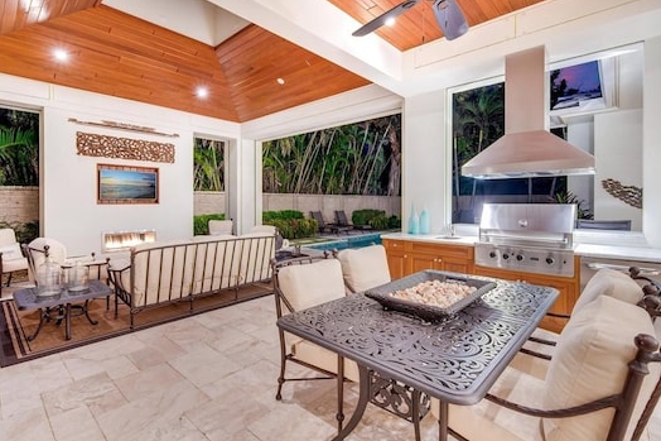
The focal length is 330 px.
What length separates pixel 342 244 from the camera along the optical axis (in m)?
9.18

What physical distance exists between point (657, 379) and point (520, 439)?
19.3 inches

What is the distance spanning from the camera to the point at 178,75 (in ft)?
18.2

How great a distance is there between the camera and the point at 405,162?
15.4 ft

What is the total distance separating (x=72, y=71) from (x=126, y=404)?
517cm

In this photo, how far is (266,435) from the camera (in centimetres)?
192

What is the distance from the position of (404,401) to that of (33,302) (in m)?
3.26

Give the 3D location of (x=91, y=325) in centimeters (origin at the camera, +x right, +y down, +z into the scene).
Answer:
(-252, 109, 343)

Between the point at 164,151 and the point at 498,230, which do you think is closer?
the point at 498,230

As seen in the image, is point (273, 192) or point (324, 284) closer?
point (324, 284)

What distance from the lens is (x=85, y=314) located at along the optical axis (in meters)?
3.59

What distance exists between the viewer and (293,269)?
2106 mm

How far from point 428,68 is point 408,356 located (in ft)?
11.3

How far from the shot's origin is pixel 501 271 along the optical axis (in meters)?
3.44

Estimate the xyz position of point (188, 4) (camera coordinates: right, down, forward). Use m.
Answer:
(-2.20, -3.34, 4.81)

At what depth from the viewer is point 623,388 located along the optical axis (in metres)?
1.01

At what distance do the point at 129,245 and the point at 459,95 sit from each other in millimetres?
6004

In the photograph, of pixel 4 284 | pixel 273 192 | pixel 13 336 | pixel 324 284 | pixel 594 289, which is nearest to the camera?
pixel 594 289

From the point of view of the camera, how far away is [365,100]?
5.19 metres

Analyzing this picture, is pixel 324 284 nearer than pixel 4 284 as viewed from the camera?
Yes

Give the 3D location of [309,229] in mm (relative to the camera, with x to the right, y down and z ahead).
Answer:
(-683, 252, 10452)

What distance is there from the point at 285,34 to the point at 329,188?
1064 cm

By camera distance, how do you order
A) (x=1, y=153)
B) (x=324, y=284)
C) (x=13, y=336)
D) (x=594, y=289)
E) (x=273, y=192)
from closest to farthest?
(x=594, y=289) < (x=324, y=284) < (x=13, y=336) < (x=1, y=153) < (x=273, y=192)
